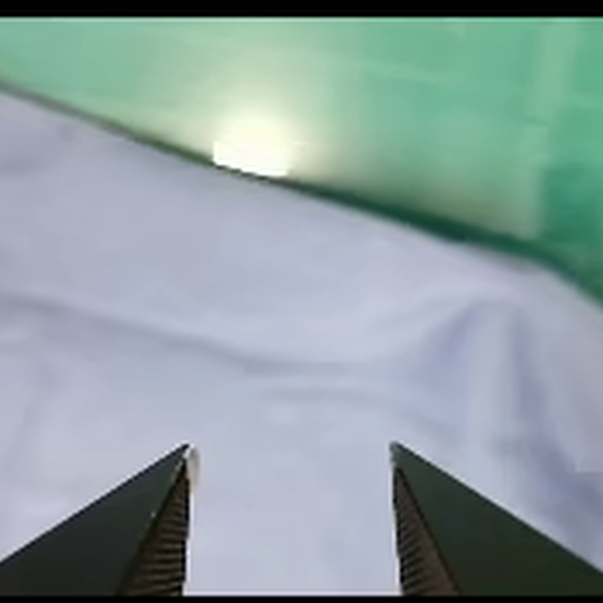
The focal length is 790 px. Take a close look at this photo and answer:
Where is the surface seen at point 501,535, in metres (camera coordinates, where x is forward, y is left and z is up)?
(0.119, -0.030, -0.035)

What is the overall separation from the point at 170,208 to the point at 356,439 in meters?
0.127

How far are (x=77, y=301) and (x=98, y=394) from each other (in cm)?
4.4

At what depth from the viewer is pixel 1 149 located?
0.354m

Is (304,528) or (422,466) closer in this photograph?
(422,466)

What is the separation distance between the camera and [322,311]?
33.1 centimetres

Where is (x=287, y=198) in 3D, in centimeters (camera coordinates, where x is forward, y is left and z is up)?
(32.9, 0.6, 4.3)

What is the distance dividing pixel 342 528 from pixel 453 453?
0.190 ft

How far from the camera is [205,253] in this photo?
13.33 inches

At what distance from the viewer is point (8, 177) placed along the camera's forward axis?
1.164 ft

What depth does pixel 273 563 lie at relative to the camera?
34.6cm

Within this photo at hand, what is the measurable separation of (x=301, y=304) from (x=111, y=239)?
9.0 cm

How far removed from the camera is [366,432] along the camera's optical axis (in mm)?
332

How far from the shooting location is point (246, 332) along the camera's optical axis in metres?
0.339

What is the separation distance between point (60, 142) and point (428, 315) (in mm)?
177

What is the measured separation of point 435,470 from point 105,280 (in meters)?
0.235

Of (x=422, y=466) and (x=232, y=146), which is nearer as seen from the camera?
(x=422, y=466)

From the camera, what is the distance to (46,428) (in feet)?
1.174

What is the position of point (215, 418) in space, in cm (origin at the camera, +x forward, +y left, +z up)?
(34.6, 3.8, -5.2)

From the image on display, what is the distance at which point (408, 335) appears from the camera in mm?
326
